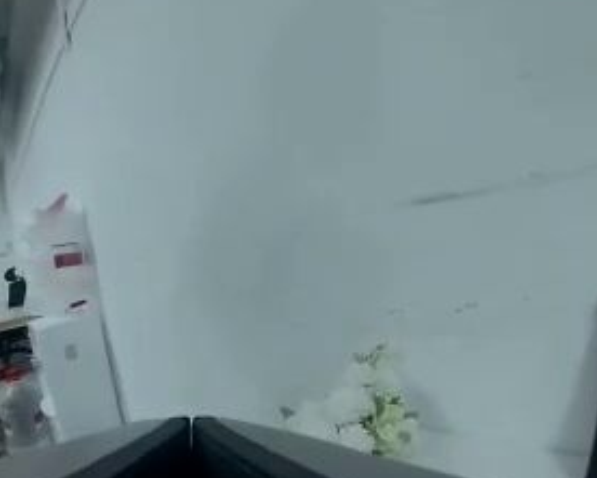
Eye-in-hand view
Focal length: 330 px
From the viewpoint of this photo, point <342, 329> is 49.4 centimeters away.
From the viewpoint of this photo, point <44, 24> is 136.2 centimeters away.
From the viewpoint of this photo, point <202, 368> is 74.0 centimeters away.
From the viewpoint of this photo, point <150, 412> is 98.9 centimeters away.
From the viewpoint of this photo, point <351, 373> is 41.6 centimeters away.
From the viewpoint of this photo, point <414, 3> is 36.8 centimeters away.
